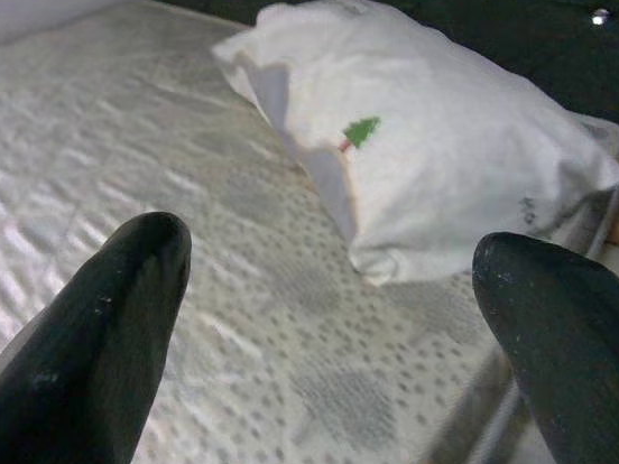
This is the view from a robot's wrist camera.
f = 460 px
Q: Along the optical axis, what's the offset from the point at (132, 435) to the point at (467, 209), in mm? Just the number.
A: 418
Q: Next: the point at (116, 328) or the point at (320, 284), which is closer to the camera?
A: point at (116, 328)
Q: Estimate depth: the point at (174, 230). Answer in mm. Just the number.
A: 96
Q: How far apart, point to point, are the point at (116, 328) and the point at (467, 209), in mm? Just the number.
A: 476
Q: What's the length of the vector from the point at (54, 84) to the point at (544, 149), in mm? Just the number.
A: 928
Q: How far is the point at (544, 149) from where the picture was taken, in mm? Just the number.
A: 511
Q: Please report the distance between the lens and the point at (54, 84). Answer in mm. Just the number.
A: 931
